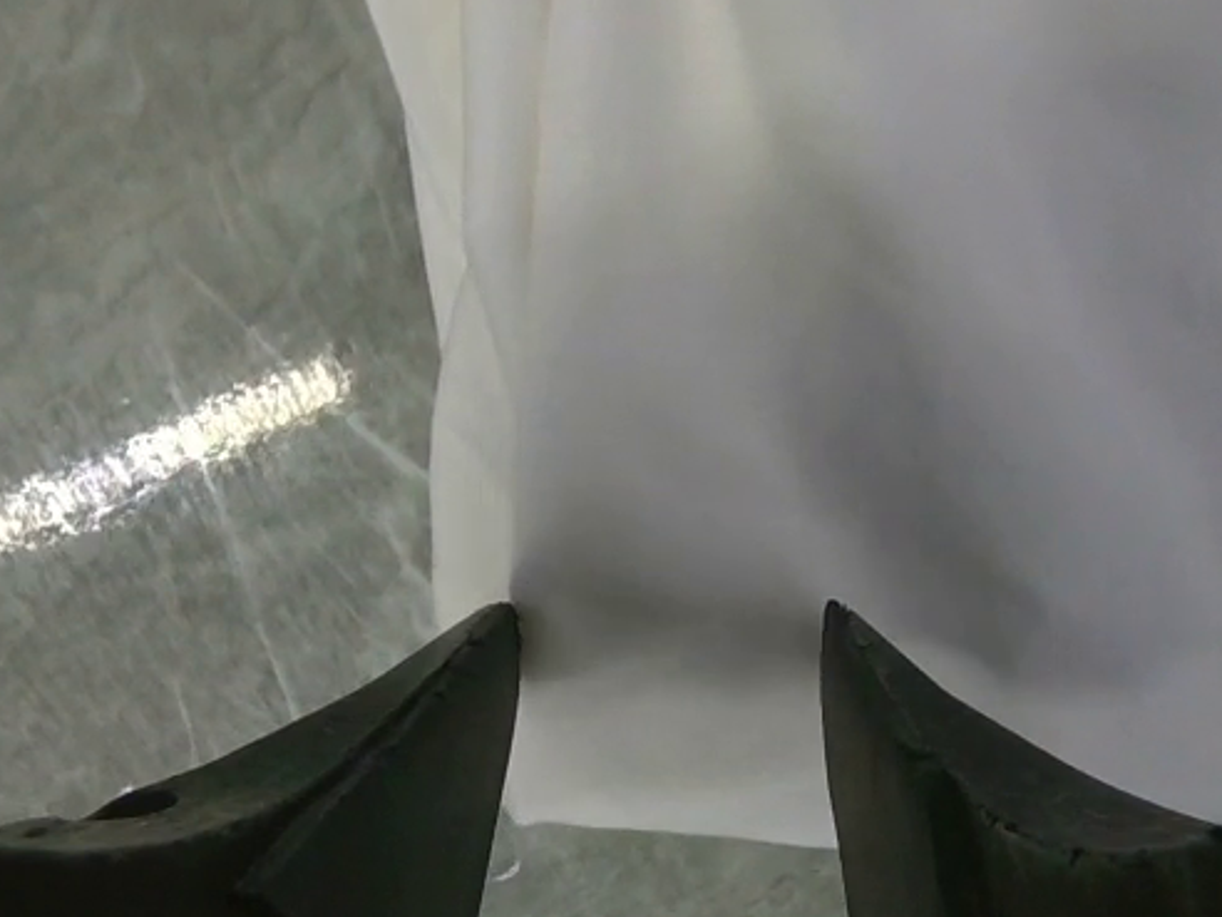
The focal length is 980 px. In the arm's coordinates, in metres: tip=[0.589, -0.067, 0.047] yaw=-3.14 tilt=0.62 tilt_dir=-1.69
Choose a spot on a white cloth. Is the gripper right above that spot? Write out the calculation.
White cloth: at (987, 282)
Where the gripper would land: (660, 587)
Gap right in the image ≈ 0.052 m
Gap up in the image ≈ 0.052 m
Image right, in the arm's axes = (cos(yaw), sin(yaw)) = (cos(-3.14), sin(-3.14)) = (-1.000, -0.002)
Image up, in the arm's axes = (-sin(yaw), cos(yaw)) = (0.002, -1.000)
Move = gap right × image right + gap up × image up = 0.052 × (-1.000, -0.002) + 0.052 × (0.002, -1.000) = (-0.052, -0.052) m
New position = tip + move = (0.589, -0.067) + (-0.052, -0.052) = (0.537, -0.119) m
Length of the move = √((-0.052)² + (-0.052)²) = 0.074 m
Lined up (within 0.02 m)? 0.074 ≥ 0.02, so no
